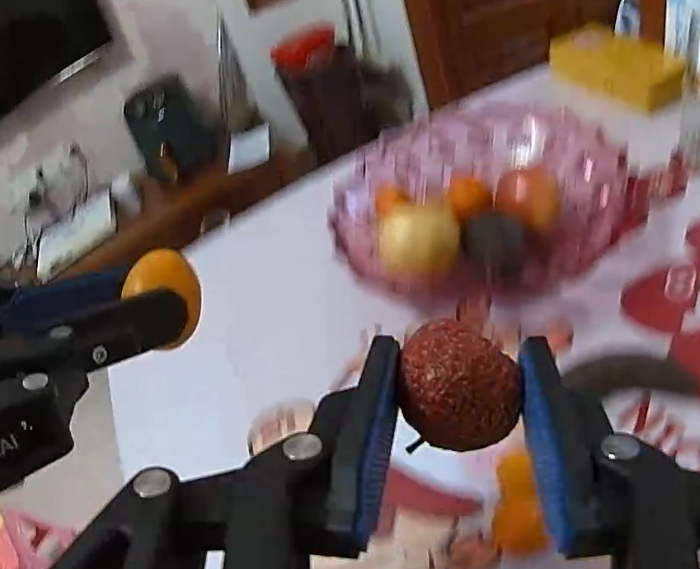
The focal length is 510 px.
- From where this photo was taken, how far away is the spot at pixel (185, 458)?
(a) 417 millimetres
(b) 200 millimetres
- (a) 417 millimetres
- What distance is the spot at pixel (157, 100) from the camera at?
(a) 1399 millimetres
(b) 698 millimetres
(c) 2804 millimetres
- (a) 1399 millimetres
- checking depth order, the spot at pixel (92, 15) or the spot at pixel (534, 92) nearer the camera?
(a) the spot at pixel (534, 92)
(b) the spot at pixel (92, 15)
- (a) the spot at pixel (534, 92)
